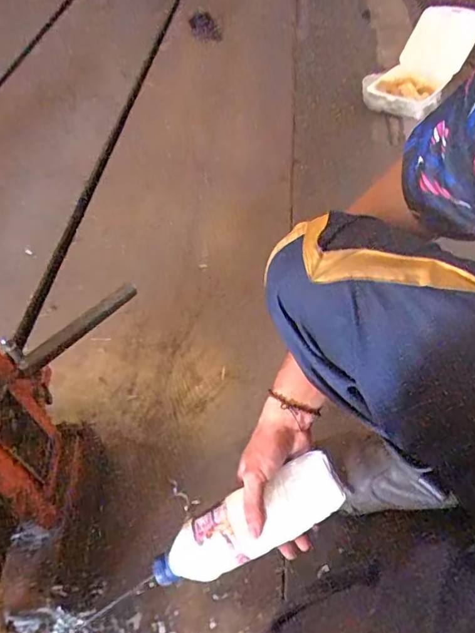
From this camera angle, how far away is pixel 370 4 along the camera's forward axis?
182.7cm

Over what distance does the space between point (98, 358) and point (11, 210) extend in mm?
869

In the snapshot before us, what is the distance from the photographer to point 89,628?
2.086 feet

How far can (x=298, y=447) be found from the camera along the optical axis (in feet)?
1.827

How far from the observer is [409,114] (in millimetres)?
1259

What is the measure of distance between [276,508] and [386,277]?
30.6 cm

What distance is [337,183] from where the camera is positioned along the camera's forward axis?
128.5 cm

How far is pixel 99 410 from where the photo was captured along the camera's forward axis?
0.835m

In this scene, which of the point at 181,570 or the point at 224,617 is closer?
the point at 181,570

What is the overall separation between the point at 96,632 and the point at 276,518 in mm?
298

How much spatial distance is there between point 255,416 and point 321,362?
43.4 centimetres

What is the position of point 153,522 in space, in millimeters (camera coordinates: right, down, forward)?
(-119, 293, 721)

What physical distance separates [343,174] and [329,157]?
0.059m

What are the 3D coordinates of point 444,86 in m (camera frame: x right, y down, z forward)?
(0.524, -0.582, 1.215)

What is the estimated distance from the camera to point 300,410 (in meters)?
0.547

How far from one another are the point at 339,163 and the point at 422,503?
2.967ft

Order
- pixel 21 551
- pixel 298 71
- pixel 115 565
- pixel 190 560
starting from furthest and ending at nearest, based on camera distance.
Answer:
pixel 298 71 → pixel 115 565 → pixel 21 551 → pixel 190 560

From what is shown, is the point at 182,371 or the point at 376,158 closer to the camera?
the point at 182,371

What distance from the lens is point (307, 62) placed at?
179.7 cm

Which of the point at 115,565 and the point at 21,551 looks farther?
the point at 115,565

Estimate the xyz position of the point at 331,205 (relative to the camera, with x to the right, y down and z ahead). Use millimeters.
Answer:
(252, -299, 1307)

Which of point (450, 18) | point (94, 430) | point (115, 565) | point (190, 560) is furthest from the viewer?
point (450, 18)

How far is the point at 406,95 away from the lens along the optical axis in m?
1.262
